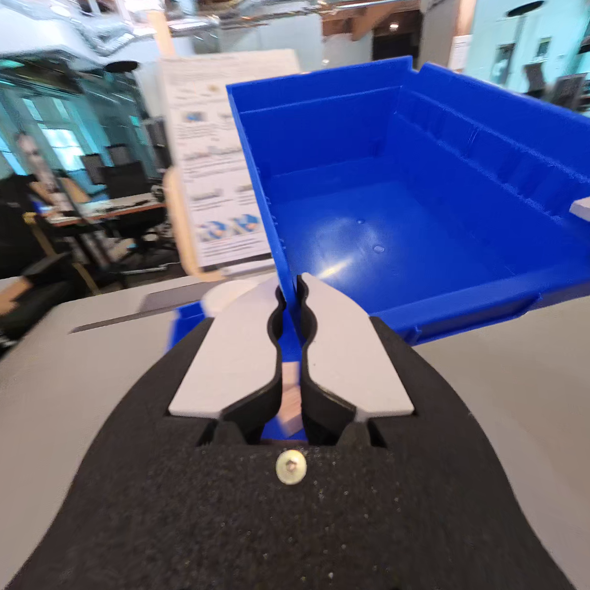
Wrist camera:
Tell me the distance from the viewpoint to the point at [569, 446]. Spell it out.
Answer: two hundred eighty-four millimetres
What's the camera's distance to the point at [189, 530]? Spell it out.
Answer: forty-one millimetres
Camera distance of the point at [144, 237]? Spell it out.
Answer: two thousand eight hundred four millimetres
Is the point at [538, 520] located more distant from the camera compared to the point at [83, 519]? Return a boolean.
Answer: true
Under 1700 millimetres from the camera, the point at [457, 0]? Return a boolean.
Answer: false
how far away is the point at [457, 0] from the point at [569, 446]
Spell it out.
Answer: six thousand six hundred five millimetres
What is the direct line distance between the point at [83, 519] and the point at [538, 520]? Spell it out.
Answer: three hundred eighty millimetres
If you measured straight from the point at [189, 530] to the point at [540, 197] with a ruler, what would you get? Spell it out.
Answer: two hundred sixty-seven millimetres
